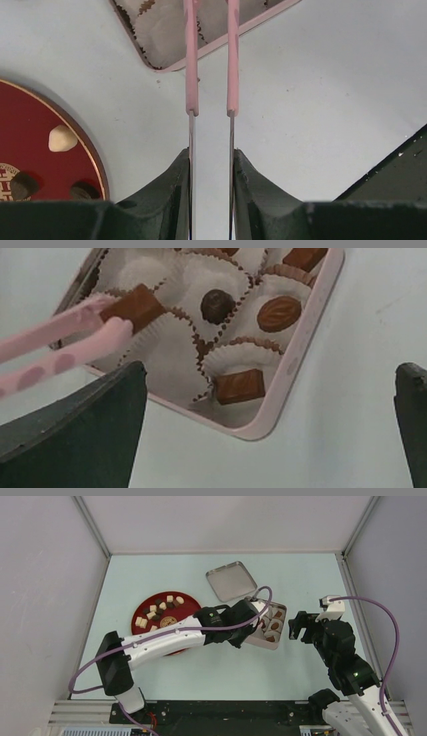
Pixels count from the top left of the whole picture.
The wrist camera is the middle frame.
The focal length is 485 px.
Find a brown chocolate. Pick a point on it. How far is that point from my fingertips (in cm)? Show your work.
Where the fingertips would meet: pixel (268, 372), depth: about 14.9 cm
Brown chocolate: pixel (135, 306), depth: about 29.7 cm
Ahead = object depth - fingertip depth = 29.7 - 14.9 = 14.8 cm
Right of the fingertips: about -8.3 cm
Down from the fingertips: about -2.4 cm
Total distance = sqrt(ahead^2 + right^2 + down^2) = sqrt(14.8^2 + (-8.3)^2 + (-2.4)^2) = 17.1 cm
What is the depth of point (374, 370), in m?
0.363
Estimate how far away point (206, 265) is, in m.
0.393
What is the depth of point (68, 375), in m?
0.405
